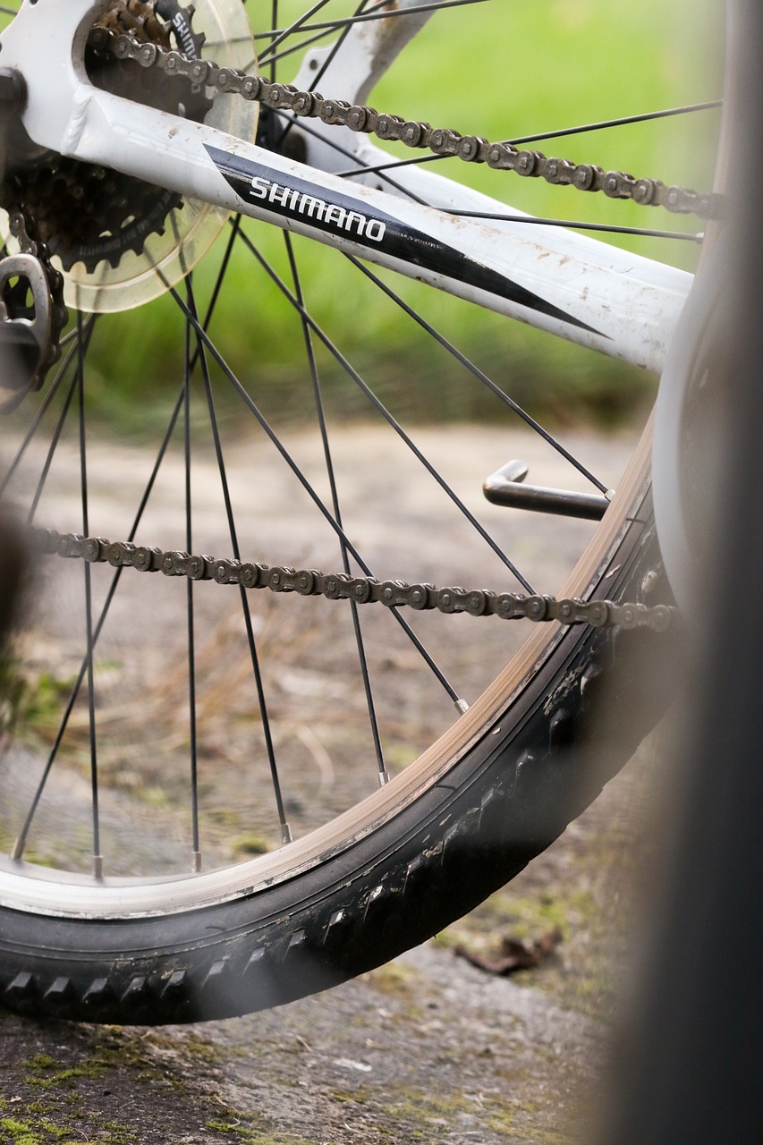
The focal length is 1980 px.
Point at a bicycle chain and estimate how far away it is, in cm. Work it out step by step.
Position in the image: (351, 583)
Edges: (35, 547), (667, 624)
Apparent span = √((667 − 35)² + (624 − 547)²) = 637 px
Real span ≈ 22.1 cm
Distance = focal length × real span / apparent span = 1980 × 22.1 / 637 = 68.7 cm
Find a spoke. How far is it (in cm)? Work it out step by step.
Position in the image: (191, 623)
Edges: (187, 279), (196, 870)
Apparent span = √((196 − 187)² + (870 − 279)²) = 591 px
Real span ≈ 24.1 cm
Distance = focal length × real span / apparent span = 1980 × 24.1 / 591 = 80.7 cm
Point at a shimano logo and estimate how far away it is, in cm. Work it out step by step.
Position in the image: (317, 208)
Edges: (250, 186), (383, 233)
Apparent span = √((383 − 250)² + (233 − 186)²) = 141 px
Real span ≈ 4.8 cm
Distance = focal length × real span / apparent span = 1980 × 4.8 / 141 = 67.4 cm
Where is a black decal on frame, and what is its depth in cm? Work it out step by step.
Position in the image: (371, 229)
Edges: (207, 150), (602, 335)
Apparent span = √((602 − 207)² + (335 − 150)²) = 436 px
Real span ≈ 14.6 cm
Distance = focal length × real span / apparent span = 1980 × 14.6 / 436 = 66.3 cm
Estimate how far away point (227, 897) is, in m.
0.718
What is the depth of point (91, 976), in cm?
72.6
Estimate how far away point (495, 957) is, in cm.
88.5
